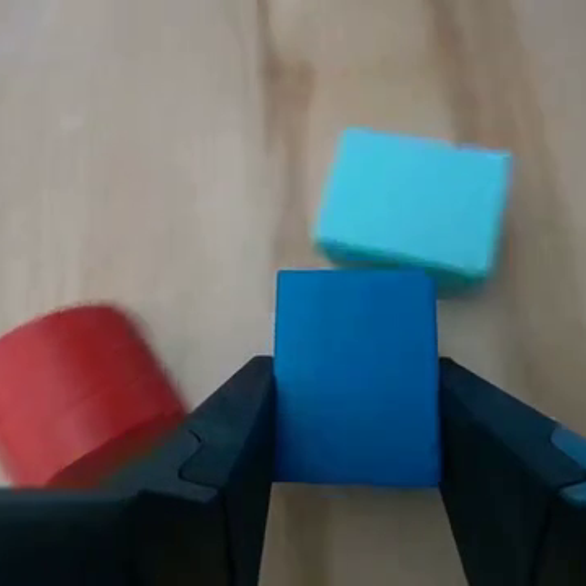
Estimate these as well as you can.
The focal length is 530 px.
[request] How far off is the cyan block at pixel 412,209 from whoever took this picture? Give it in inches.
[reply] It's about 4.2 in away.
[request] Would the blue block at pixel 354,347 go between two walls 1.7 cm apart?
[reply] no
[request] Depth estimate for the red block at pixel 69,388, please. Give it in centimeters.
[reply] About 9.8 cm.
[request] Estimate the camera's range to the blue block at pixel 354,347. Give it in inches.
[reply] The camera is 3.7 in from the blue block at pixel 354,347.
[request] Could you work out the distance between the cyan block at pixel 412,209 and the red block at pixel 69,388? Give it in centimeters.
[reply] Just about 7.5 cm.
